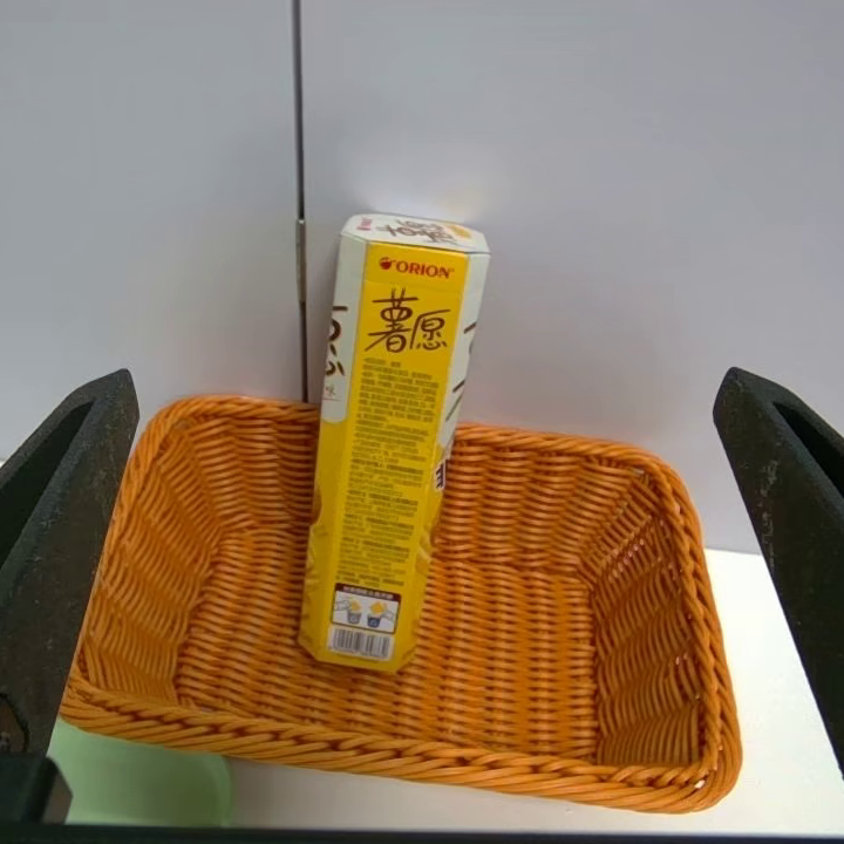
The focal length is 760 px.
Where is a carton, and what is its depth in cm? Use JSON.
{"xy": [412, 261], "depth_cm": 29.8}
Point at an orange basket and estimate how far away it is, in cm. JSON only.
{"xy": [557, 699], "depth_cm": 39.8}
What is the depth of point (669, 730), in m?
0.327
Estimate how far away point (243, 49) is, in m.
0.319
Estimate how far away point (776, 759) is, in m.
0.394
